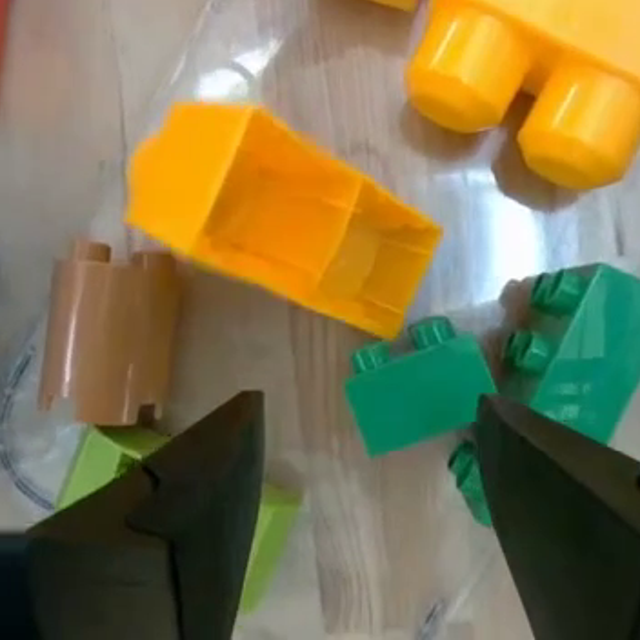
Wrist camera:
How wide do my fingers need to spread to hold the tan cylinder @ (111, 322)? 3.1 cm
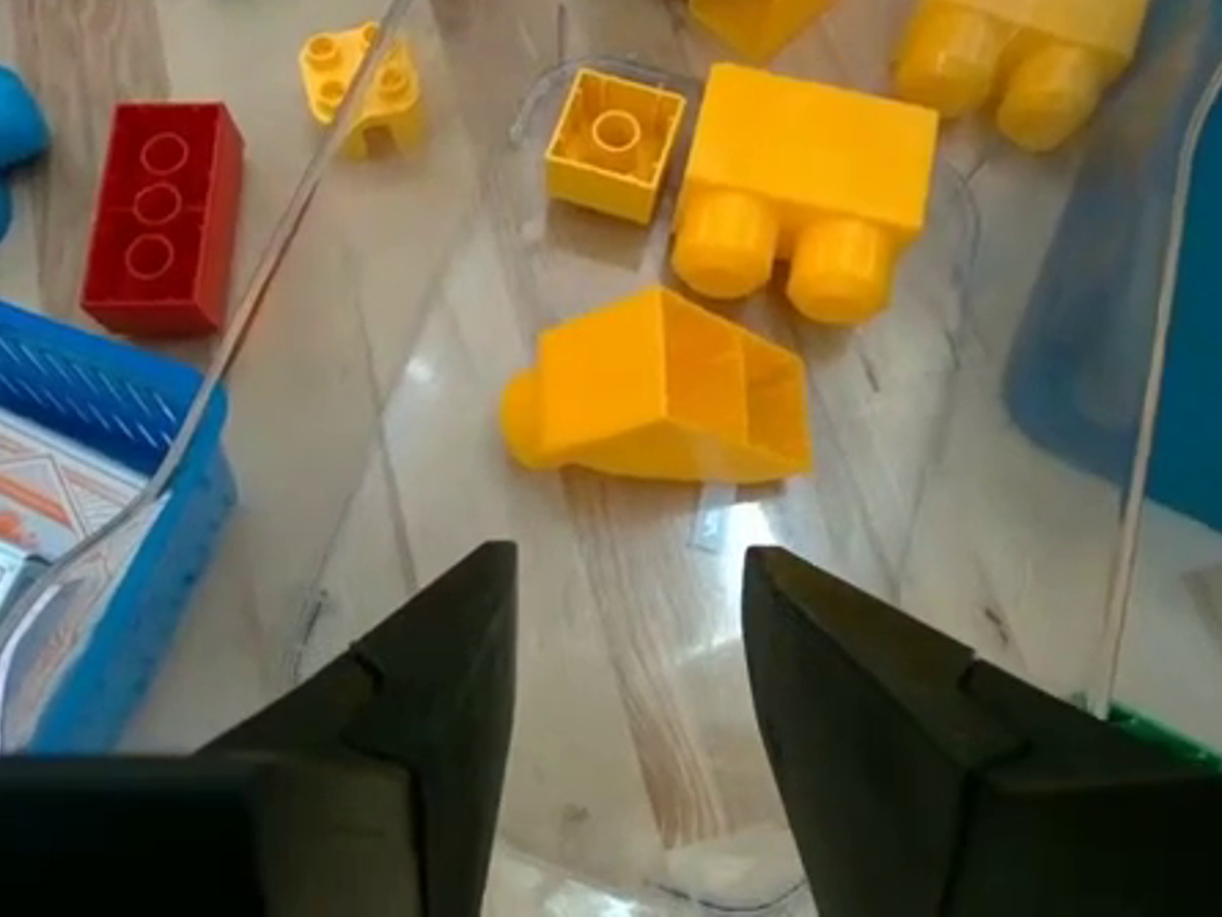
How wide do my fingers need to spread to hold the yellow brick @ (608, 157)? 3.2 cm
